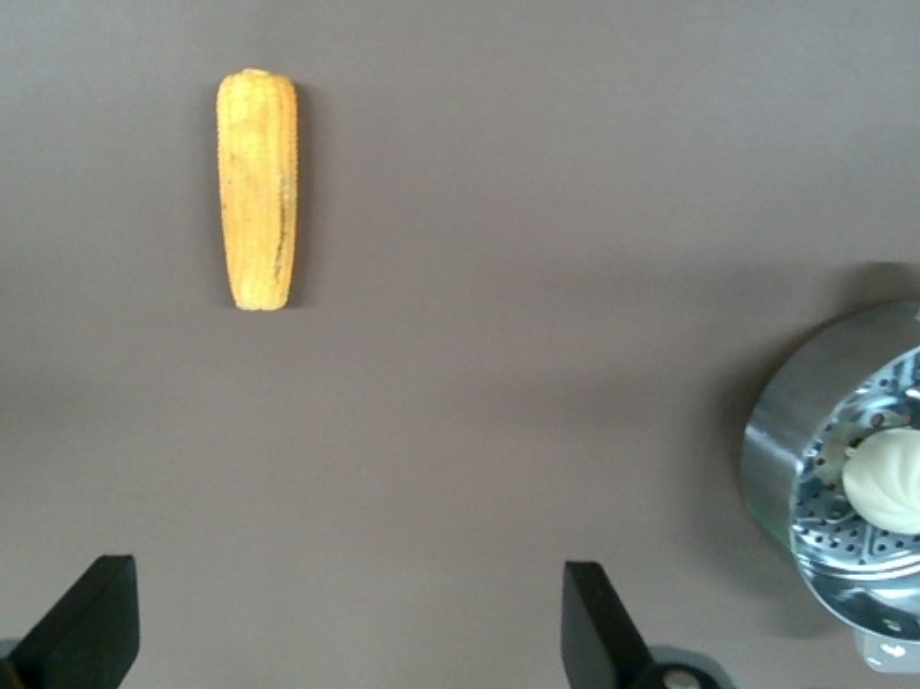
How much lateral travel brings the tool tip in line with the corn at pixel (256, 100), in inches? 3.0 inches to the left or so.
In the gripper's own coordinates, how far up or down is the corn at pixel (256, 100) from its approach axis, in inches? The gripper should go 6.2 inches up.
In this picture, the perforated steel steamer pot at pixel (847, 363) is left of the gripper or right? My answer: right.
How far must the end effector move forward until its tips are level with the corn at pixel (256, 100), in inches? 11.9 inches along the approach axis.
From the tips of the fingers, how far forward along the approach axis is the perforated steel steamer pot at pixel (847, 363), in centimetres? About 31.1 centimetres.
